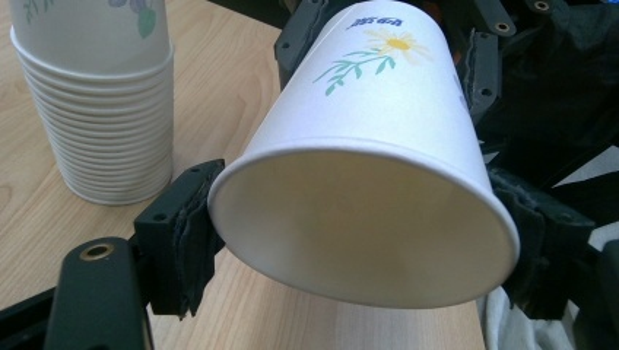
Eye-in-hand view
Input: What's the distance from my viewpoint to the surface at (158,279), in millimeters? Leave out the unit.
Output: 71
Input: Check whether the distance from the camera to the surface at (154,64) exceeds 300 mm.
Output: no
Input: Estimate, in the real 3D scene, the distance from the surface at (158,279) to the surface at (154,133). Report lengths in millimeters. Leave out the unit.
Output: 145
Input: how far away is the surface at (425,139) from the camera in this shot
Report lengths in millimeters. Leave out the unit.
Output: 55
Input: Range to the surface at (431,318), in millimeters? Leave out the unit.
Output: 234
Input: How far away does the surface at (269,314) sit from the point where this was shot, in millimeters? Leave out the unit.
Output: 201
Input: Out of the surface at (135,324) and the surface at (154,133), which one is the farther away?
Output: surface at (154,133)
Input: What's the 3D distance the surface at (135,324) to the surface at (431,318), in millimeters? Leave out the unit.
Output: 234
